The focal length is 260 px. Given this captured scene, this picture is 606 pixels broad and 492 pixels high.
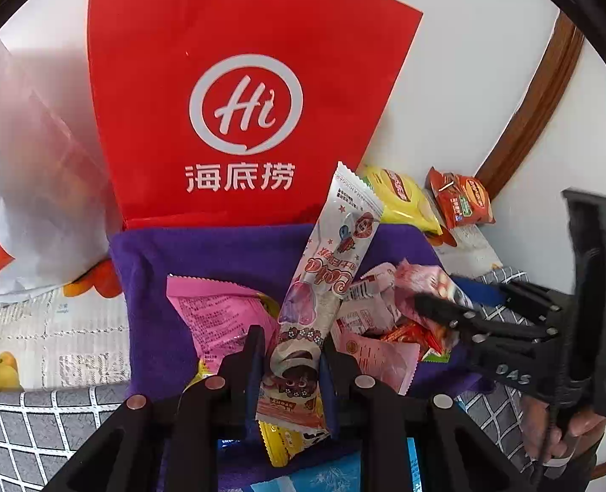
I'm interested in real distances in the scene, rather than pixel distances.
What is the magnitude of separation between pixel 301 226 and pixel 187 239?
0.373 feet

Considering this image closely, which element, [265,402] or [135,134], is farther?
[135,134]

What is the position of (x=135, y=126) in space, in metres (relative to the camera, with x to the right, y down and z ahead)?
(-0.117, -0.089, 0.144)

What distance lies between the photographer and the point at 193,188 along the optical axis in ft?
0.682

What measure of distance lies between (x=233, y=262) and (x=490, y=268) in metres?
0.427

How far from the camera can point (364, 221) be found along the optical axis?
112 millimetres

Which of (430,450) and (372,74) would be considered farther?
(372,74)

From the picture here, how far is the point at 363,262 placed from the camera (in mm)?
287

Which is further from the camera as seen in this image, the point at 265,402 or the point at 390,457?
the point at 265,402

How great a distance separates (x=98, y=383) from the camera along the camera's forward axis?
0.143 m

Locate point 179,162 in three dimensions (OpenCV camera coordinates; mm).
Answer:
(-97, -69, 184)

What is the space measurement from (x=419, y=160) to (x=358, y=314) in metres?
0.345

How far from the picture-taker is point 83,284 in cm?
19.5

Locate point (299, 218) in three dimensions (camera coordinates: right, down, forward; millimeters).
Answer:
(-4, -29, 272)

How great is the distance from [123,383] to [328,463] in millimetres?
167

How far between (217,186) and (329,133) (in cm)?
10.7

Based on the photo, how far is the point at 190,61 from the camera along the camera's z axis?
0.126 metres

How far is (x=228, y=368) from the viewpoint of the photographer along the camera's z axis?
81 millimetres

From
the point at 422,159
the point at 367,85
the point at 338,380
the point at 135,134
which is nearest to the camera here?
the point at 338,380

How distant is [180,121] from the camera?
158 mm

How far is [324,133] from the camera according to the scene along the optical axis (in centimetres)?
20.5

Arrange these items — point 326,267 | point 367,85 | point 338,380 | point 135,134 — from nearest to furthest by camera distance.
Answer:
point 338,380
point 326,267
point 135,134
point 367,85

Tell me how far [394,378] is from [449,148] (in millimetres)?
441
